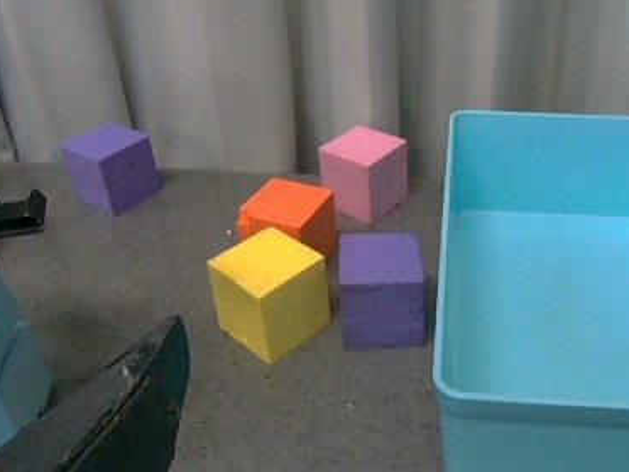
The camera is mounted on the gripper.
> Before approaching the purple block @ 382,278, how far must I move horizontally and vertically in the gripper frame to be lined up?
left by 18 mm, down by 214 mm
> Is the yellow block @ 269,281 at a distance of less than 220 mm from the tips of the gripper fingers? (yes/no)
no
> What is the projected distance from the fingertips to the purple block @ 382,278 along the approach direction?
287 mm
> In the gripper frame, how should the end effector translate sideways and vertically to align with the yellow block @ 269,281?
left by 94 mm, down by 213 mm
